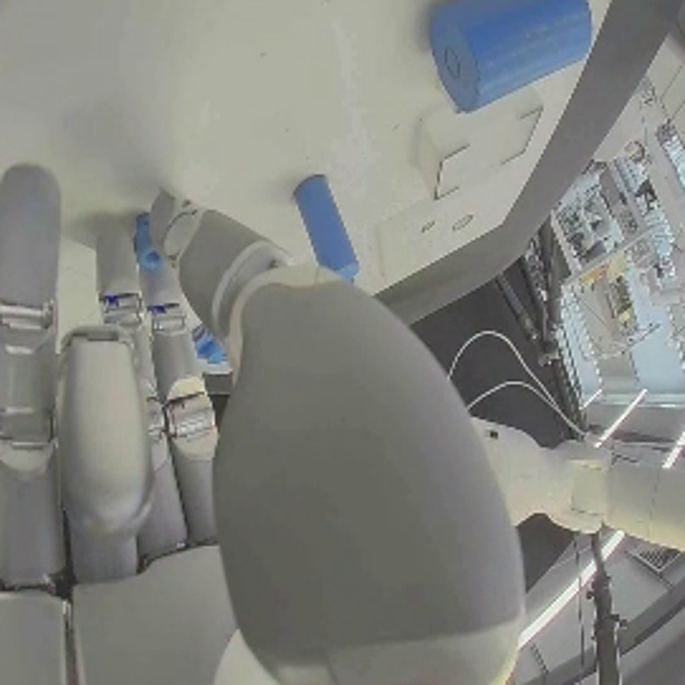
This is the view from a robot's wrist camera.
I'd like the distance from the camera to the lone peg @ (322, 223).
0.146 m.

What's the camera depth reading for the thick blue cylinder @ (509, 36)?
0.101 m.

distance camera the point at (117, 56)
0.063 m.

Give the depth of the point at (233, 31) relative to the camera.
0.079 m.

Relative to the camera, is the point at (506, 279) nearer than the point at (436, 251)? Return a boolean.
False

Find the distance between the point at (534, 347) and the lone peg @ (322, 223).
0.817 m.

